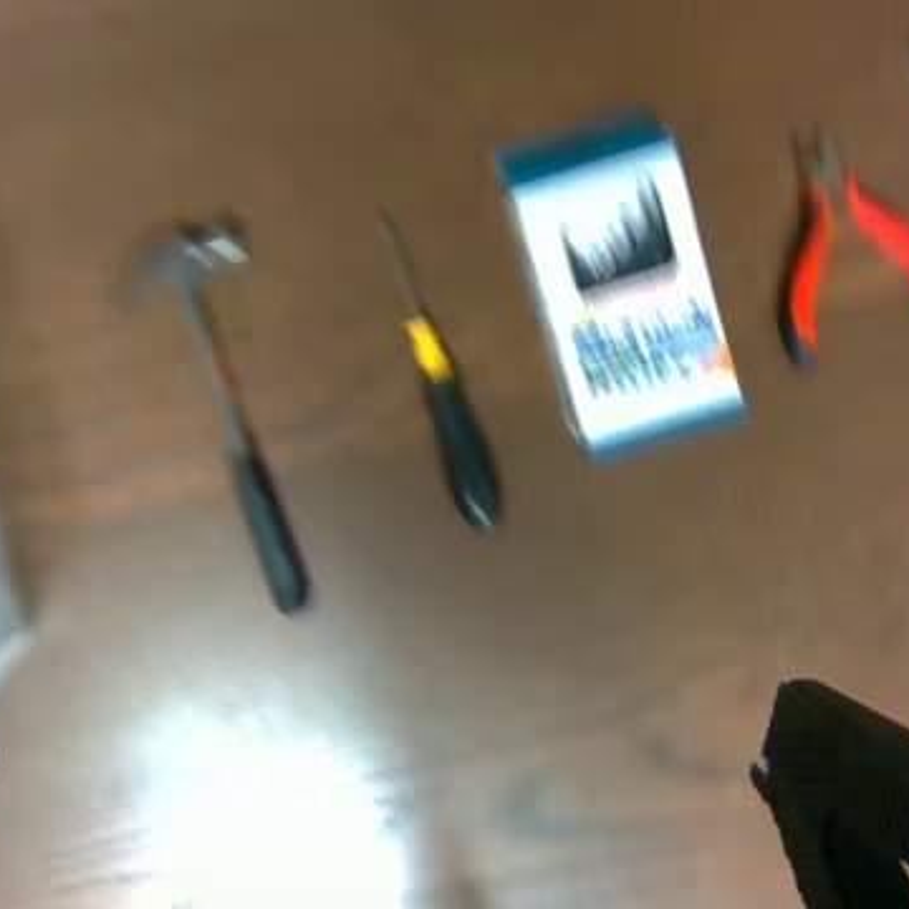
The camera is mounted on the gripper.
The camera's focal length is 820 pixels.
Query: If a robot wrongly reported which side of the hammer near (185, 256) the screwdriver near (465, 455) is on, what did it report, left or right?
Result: Left.
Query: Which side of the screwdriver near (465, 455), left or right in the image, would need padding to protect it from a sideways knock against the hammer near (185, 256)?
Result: Left.
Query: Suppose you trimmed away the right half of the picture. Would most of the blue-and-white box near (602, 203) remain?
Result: No.
